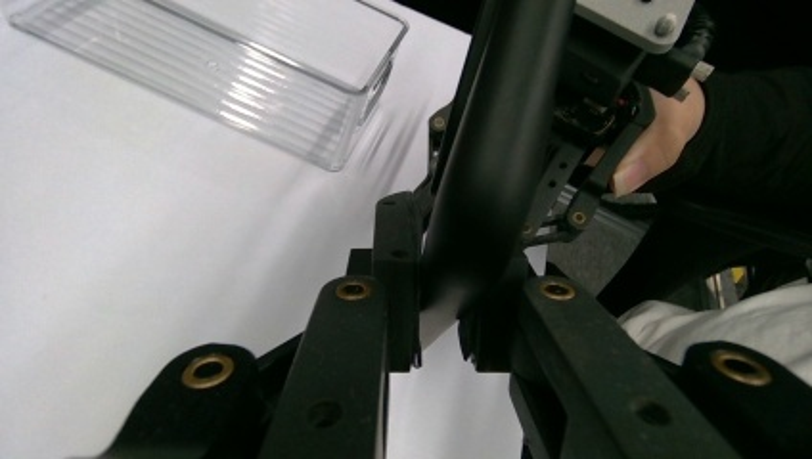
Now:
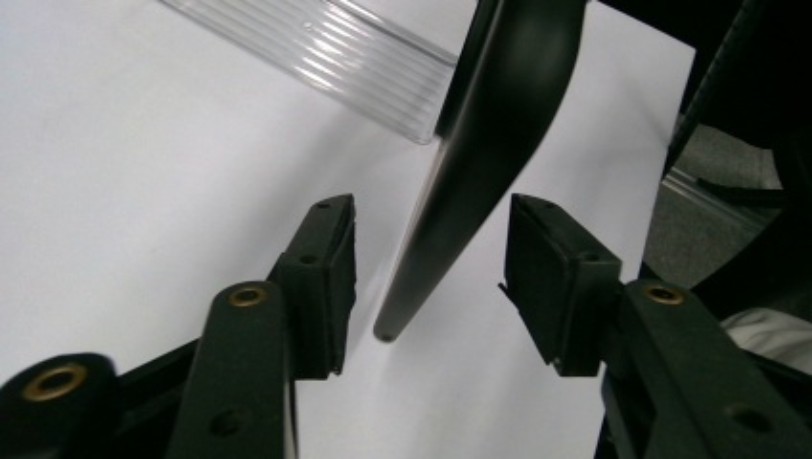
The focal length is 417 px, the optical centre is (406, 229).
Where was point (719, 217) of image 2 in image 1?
[619, 231]
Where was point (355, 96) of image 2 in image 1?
[265, 130]
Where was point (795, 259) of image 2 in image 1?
[672, 252]
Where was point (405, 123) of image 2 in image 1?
[315, 152]
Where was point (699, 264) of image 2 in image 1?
[609, 275]
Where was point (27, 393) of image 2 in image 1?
on the gripper
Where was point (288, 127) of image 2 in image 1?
[196, 161]
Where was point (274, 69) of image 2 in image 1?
[179, 107]
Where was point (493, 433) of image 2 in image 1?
[423, 440]
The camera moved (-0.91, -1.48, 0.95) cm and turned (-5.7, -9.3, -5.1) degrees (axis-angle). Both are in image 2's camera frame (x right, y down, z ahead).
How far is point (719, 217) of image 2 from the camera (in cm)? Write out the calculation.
Match in image 1: (619, 231)
Lens distortion: small
With the camera's turn undone = (619, 231) rotated by (5.7, 9.3, 5.1) degrees = (714, 212)
Shift in x = 714 - 719 = -5 px, too small to triangulate
Depth by eye ≈ 118.0 cm
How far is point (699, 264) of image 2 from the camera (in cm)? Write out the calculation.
Match in image 1: (609, 275)
Lens distortion: small
With the camera's turn undone = (609, 275) rotated by (5.7, 9.3, 5.1) degrees = (695, 258)
Shift in y = 258 - 264 = -6 px, too small to triangulate
Depth by eye ≈ 110.0 cm
